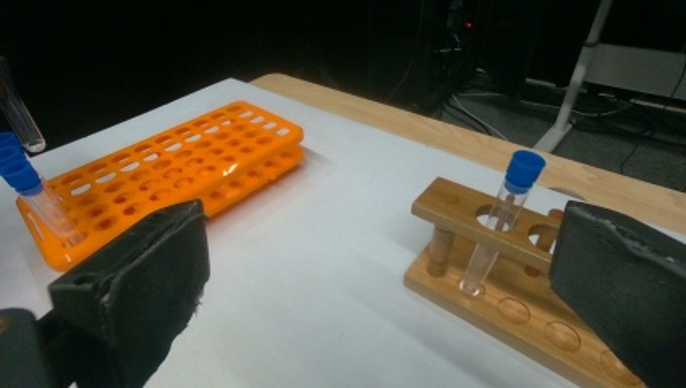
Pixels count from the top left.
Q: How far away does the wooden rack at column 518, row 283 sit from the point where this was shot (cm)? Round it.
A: 25cm or so.
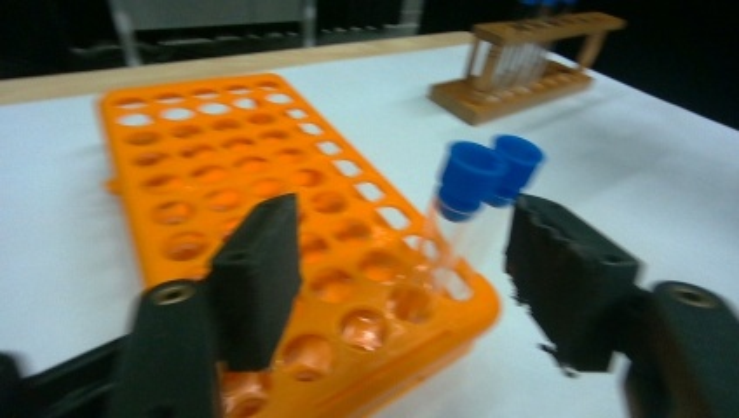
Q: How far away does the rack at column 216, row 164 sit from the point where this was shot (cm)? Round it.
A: 20cm or so.
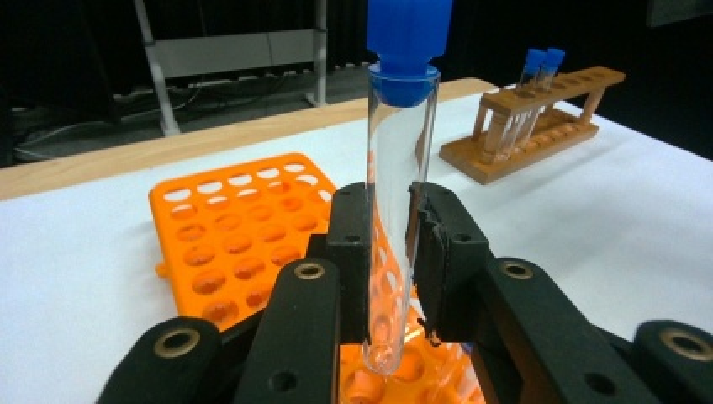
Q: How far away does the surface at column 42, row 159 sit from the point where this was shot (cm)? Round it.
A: 144cm or so.
